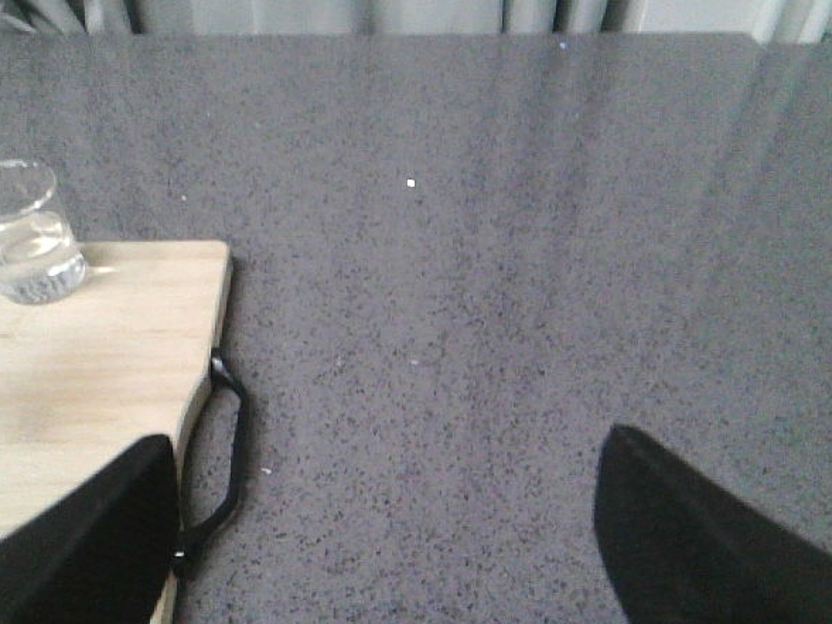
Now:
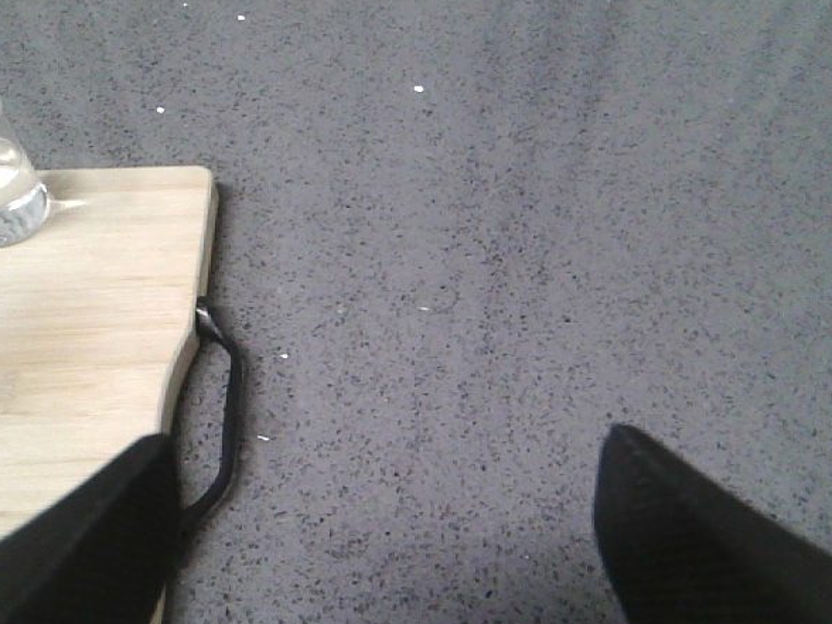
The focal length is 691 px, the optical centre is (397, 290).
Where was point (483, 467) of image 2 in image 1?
[466, 497]
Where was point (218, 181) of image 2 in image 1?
[233, 255]
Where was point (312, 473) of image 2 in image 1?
[310, 500]
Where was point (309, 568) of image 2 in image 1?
[306, 582]
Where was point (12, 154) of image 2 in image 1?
[57, 226]
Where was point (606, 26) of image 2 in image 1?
[574, 135]
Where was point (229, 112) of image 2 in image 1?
[244, 200]
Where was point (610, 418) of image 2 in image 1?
[580, 455]
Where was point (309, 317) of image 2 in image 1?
[310, 368]
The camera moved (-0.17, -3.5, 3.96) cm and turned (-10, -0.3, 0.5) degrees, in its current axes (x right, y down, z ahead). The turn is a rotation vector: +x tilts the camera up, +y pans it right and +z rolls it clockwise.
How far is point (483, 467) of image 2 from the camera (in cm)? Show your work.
Same point in image 1: (466, 497)
Lens distortion: small
Without the rotation = (466, 497) rotated by (10, 0.3, -0.5) degrees = (468, 370)
Shift in y = 370 - 467 = -97 px
Pixels from centre = 370 - 290 = 80 px
Depth = (focal length * move down - pixels from centre * move ahead) / shift = (691 * (-3.5) - 80 * 3.96) / (-97) = (-2418.5 - 316.8) / (-97) = -2735.3 / (-97) = 28.2 cm
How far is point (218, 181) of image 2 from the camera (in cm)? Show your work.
Same point in image 1: (233, 255)
Lens distortion: small
Without the rotation = (233, 255) rotated by (10, 0.3, -0.5) degrees = (232, 133)
Shift in y = 133 - 181 = -48 px
Pixels from centre = 133 - 290 = -157 px
Depth = (focal length * move down - pixels from centre * move ahead) / shift = (691 * (-3.5) - (-157) * 3.96) / (-48) = (-2418.5 - (-621.72)) / (-48) = -1796.78 / (-48) = 37.4 cm
